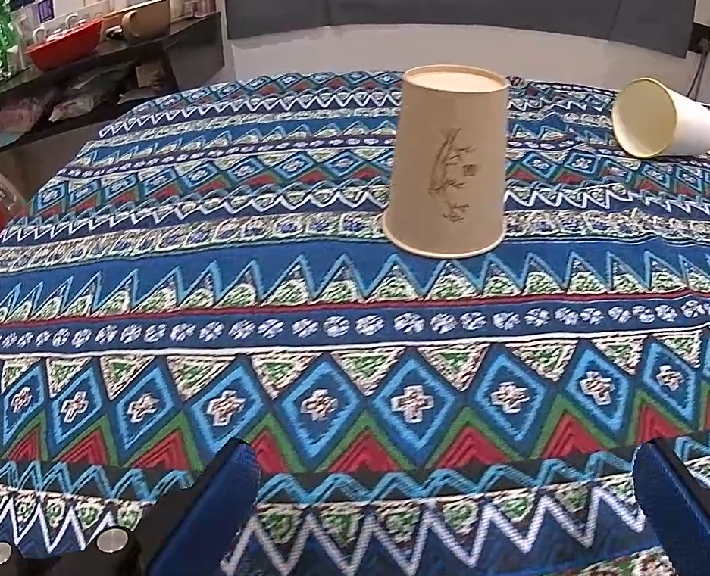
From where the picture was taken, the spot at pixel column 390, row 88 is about 18 in away.
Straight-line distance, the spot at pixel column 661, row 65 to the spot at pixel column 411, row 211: 47 in.
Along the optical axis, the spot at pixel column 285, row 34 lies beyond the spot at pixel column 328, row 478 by 32 in.
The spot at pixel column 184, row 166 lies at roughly 14 in from the camera.
